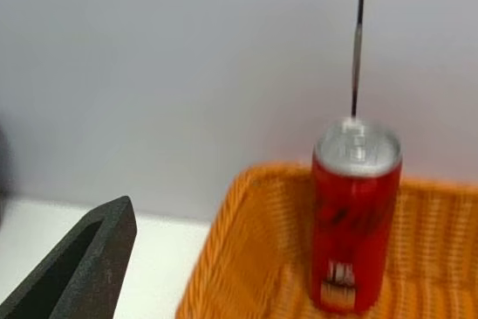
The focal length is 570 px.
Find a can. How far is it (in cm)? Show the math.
Pixel: (358, 157)
Edges: (314, 214), (391, 216)
Size in the image = sqrt((391 - 314)^2 + (216 - 214)^2) = 77 px
Actual size: about 5.1 cm
Depth = focal length * actual size / size in the image = 570 * 5.1 / 77 = 37.8 cm
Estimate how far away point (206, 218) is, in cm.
53.4
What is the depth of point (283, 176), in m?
0.457
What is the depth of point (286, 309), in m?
0.456
